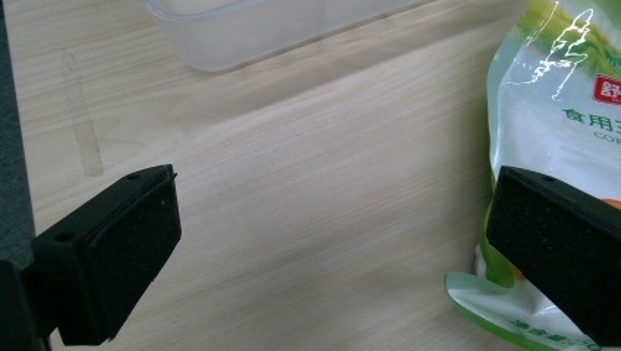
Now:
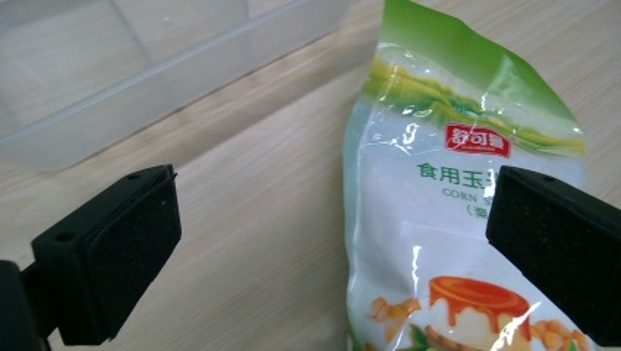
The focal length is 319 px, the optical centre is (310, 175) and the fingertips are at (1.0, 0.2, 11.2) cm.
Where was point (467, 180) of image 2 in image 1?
[619, 129]
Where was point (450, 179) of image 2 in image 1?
[601, 125]
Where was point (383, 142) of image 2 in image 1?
[527, 82]
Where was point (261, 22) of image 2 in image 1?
out of view
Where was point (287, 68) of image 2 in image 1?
[422, 15]
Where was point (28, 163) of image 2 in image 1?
[186, 54]
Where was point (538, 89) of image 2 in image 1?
out of view
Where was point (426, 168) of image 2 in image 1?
[573, 113]
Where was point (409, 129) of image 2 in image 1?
[557, 71]
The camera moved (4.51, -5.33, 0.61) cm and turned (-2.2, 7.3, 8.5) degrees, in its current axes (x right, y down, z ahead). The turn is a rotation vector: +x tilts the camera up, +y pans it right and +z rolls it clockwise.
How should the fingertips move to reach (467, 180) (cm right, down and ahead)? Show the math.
In image 1: (619, 129)
Lens distortion: small
With the camera's turn undone = (619, 129) rotated by (2.2, -7.3, -8.5) degrees = (541, 84)
Parallax in y = 84 - 180 = -96 px
Pixels from centre = 84 - 175 = -91 px
Depth = (focal length · move down - pixels from centre · move ahead) / parallax = (319 · (-5.33) - (-91) · 0.61) / (-96) = (-1700.27 - (-55.51)) / (-96) = -1644.76 / (-96) = 17.1 cm
Right of the camera = (x - centre x) · depth / focal length = (467 - 310) · 17.1 / 319 = 8.4 cm
Down from the camera = (y - centre y) · depth / focal length = (180 - 175) · 17.1 / 319 = 0.3 cm
From the fingertips = (right, down, depth) - fingertips = (8.4, 0.3, 17.1) - (1.0, 0.2, 11.2) = (7.4, 0.1, 5.9) cm
Between the fingers? no
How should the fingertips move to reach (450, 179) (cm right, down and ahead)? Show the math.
In image 1: (601, 125)
Lens distortion: small
With the camera's turn undone = (601, 125) rotated by (2.2, -7.3, -8.5) degrees = (526, 82)
Parallax in y = 82 - 179 = -97 px
Pixels from centre = 82 - 175 = -93 px
Depth = (focal length · move down - pixels from centre · move ahead) / parallax = (319 · (-5.33) - (-93) · 0.61) / (-97) = (-1700.27 - (-56.73)) / (-97) = -1643.54 / (-97) = 16.9 cm
Right of the camera = (x - centre x) · depth / focal length = (450 - 310) · 16.9 / 319 = 7.4 cm
Down from the camera = (y - centre y) · depth / focal length = (179 - 175) · 16.9 / 319 = 0.2 cm
From the fingertips = (right, down, depth) - fingertips = (7.4, 0.2, 16.9) - (1.0, 0.2, 11.2) = (6.4, 0.0, 5.7) cm
Between the fingers? no
